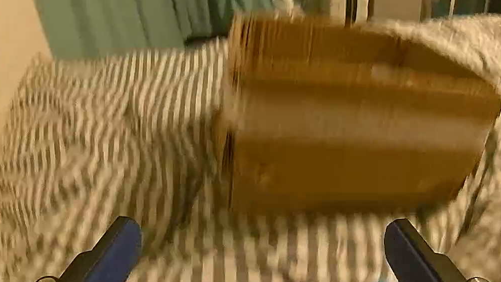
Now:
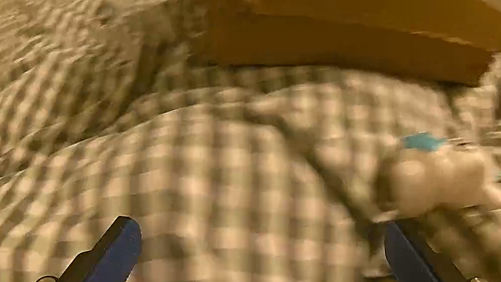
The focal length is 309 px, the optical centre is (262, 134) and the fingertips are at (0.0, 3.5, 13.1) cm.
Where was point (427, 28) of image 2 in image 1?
[399, 184]
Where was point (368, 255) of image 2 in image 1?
out of view
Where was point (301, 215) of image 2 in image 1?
out of view
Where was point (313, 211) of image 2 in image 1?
out of view
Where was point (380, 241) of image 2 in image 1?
out of view
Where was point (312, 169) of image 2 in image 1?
out of view
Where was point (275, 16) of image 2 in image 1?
[281, 192]
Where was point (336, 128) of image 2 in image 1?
[322, 271]
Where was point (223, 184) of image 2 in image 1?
out of view
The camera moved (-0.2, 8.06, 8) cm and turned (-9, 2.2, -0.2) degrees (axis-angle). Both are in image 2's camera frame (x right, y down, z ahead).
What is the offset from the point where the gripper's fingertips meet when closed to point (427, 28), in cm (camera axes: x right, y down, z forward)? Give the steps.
Same point in image 1: (399, 184)
Lens distortion: too large to triangulate
Depth: about 19.5 cm
Right of the camera: about 12.2 cm
Down from the camera: about -7.9 cm
From the fingertips = (right, down, depth) - fingertips = (12.2, -7.9, 19.5) - (0.0, 3.5, 13.1) = (12.2, -11.4, 6.4) cm
Would closing now pinch that exact spot? no
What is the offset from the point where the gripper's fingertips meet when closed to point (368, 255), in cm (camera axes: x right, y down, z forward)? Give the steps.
Same point in image 1: out of view, so can't triangulate
Depth: about 14.4 cm
Right of the camera: about 5.5 cm
Down from the camera: about 6.2 cm
From the fingertips = (right, down, depth) - fingertips = (5.5, 6.2, 14.4) - (0.0, 3.5, 13.1) = (5.5, 2.7, 1.3) cm
Would closing now pinch that exact spot? no
